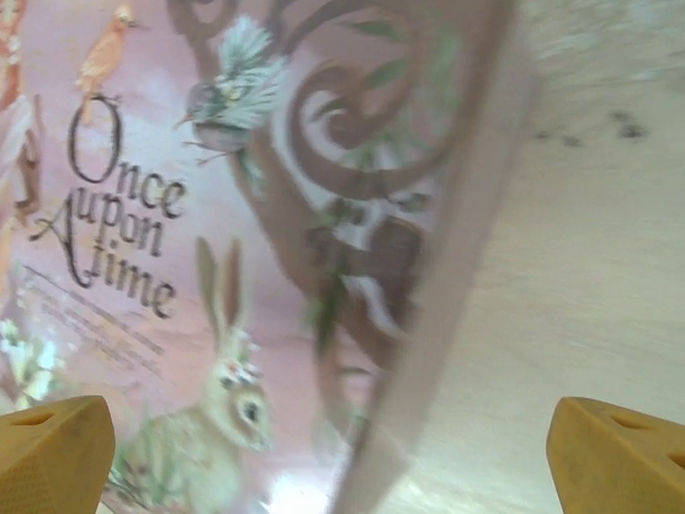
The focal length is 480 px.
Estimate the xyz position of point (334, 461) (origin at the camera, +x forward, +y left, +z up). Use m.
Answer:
(0.111, 0.002, -0.047)

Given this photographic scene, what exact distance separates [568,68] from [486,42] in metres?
0.086

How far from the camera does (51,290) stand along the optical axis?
161mm

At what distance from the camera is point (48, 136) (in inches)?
6.17

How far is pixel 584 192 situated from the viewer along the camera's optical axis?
0.528ft

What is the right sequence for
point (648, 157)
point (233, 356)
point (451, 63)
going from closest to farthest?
point (451, 63)
point (233, 356)
point (648, 157)

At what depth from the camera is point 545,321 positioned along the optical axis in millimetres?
169

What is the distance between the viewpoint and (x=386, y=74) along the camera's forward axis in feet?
0.328

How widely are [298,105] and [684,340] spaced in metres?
0.137

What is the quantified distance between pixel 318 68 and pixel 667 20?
11.7cm

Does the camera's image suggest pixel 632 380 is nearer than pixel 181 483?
No

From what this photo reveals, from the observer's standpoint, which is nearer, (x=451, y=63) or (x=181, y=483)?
(x=451, y=63)

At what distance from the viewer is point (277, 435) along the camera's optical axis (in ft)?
0.386

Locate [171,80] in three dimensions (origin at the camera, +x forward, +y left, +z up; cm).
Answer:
(12.9, 4.7, 4.8)

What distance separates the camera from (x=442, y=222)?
0.329 feet

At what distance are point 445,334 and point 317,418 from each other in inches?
3.39

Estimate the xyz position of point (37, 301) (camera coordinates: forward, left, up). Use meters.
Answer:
(0.164, 0.106, -0.015)

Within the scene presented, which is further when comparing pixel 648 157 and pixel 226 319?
pixel 648 157

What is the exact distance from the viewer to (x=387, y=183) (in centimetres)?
10.1

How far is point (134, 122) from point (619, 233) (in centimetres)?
15.5

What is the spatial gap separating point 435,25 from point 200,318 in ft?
0.298

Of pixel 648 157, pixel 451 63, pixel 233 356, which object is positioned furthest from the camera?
pixel 648 157

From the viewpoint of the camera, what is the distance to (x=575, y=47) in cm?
16.0
